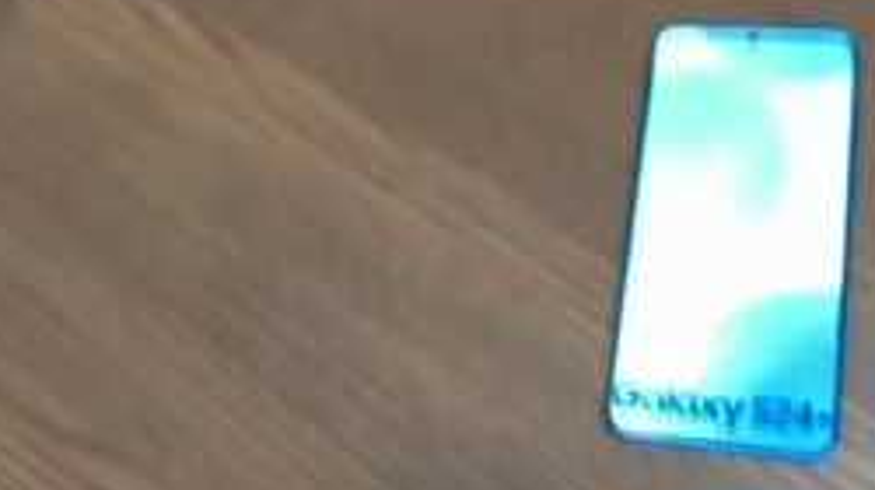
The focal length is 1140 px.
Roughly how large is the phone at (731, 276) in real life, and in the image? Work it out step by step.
Real size ≈ 15.8 cm
Endpoints: (723, 449), (744, 26)
Apparent size = √((744 − 723)² + (449 − 26)²) = 424 px
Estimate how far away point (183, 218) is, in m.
0.475
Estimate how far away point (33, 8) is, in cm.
54.5
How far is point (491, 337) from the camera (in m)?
0.419
